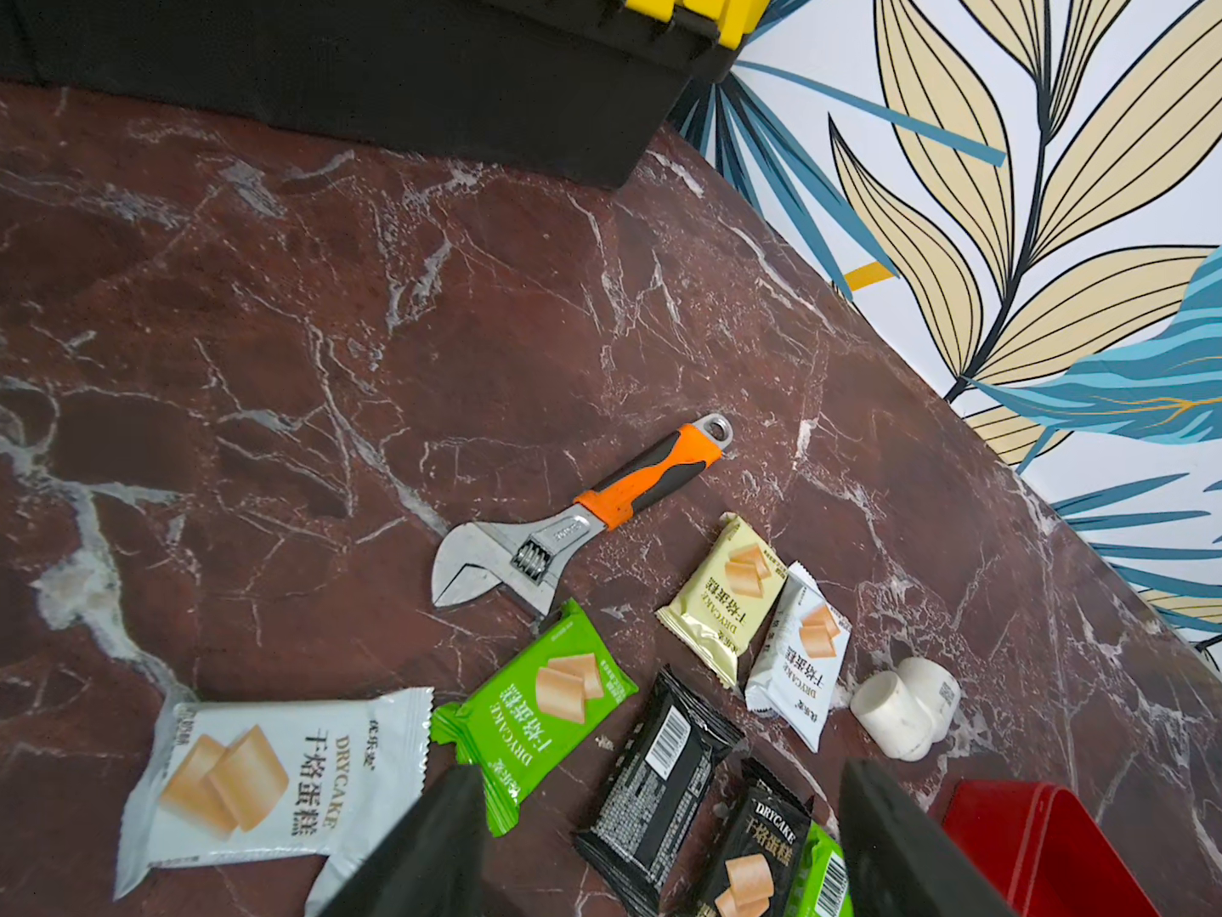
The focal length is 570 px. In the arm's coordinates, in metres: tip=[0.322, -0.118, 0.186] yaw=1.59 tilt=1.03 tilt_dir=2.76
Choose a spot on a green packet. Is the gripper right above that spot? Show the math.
Green packet: pixel (540, 706)
Spot straight below the gripper: (420, 766)
Error right in the image ≈ 0.041 m
Error up in the image ≈ 0.021 m
Image right, in the arm's axes = (cos(yaw), sin(yaw)) = (cos(1.59), sin(1.59)) = (-0.019, 1.000)
Image up, in the arm's axes = (-sin(yaw), cos(yaw)) = (-1.000, -0.019)
Move = error right * image right + error up * image up = 0.041 * (-0.019, 1.000) + 0.021 * (-1.000, -0.019) = (-0.022, 0.041) m
New position = tip + move = (0.322, -0.118) + (-0.022, 0.041) = (0.300, -0.077) m
Distance to move = sqrt((-0.022)^2 + 0.041^2) = 0.047 m
Lined up (within 0.02 m)? 0.047 >= 0.02, so no
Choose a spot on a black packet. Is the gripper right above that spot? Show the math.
Black packet: pixel (681, 738)
Spot straight below the gripper: (420, 766)
Error right in the image ≈ 0.112 m
Error up in the image ≈ 0.010 m
Image right, in the arm's axes = (cos(yaw), sin(yaw)) = (cos(1.59), sin(1.59)) = (-0.019, 1.000)
Image up, in the arm's axes = (-sin(yaw), cos(yaw)) = (-1.000, -0.019)
Move = error right * image right + error up * image up = 0.112 * (-0.019, 1.000) + 0.010 * (-1.000, -0.019) = (-0.012, 0.112) m
New position = tip + move = (0.322, -0.118) + (-0.012, 0.112) = (0.310, -0.006) m
Distance to move = sqrt((-0.012)^2 + 0.112^2) = 0.113 m
Lined up (within 0.02 m)? 0.113 >= 0.02, so no
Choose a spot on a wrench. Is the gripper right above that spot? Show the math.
Wrench: pixel (489, 554)
Spot straight below the gripper: (420, 766)
Error right in the image ≈ 0.013 m
Error up in the image ≈ 0.080 m
Image right, in the arm's axes = (cos(yaw), sin(yaw)) = (cos(1.59), sin(1.59)) = (-0.019, 1.000)
Image up, in the arm's axes = (-sin(yaw), cos(yaw)) = (-1.000, -0.019)
Move = error right * image right + error up * image up = 0.013 * (-0.019, 1.000) + 0.080 * (-1.000, -0.019) = (-0.080, 0.011) m
New position = tip + move = (0.322, -0.118) + (-0.080, 0.011) = (0.242, -0.107) m
Distance to move = sqrt((-0.080)^2 + 0.011^2) = 0.081 m
Lined up (within 0.02 m)? 0.081 >= 0.02, so no
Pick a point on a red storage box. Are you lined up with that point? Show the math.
Red storage box: pixel (1027, 834)
Spot straight below the gripper: (420, 766)
Error right in the image ≈ 0.307 m
Error up in the image ≈ -0.035 m
Image right, in the arm's axes = (cos(yaw), sin(yaw)) = (cos(1.59), sin(1.59)) = (-0.019, 1.000)
Image up, in the arm's axes = (-sin(yaw), cos(yaw)) = (-1.000, -0.019)
Move = error right * image right + error up * image up = 0.307 * (-0.019, 1.000) + (-0.035) * (-1.000, -0.019) = (0.029, 0.308) m
New position = tip + move = (0.322, -0.118) + (0.029, 0.308) = (0.351, 0.190) m
Distance to move = sqrt(0.029^2 + 0.308^2) = 0.309 m
Lined up (within 0.02 m)? 0.309 >= 0.02, so no
